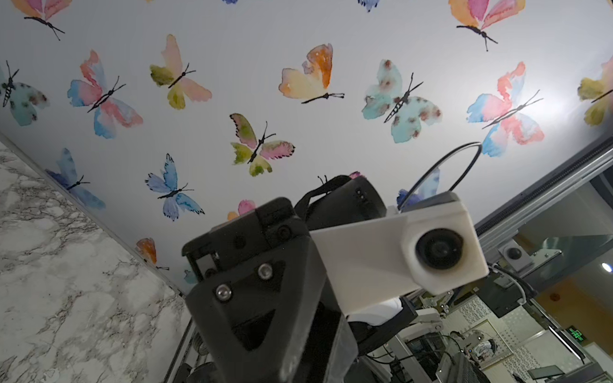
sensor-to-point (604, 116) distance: 66 centimetres
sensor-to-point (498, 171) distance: 69 centimetres
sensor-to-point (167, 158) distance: 68 centimetres
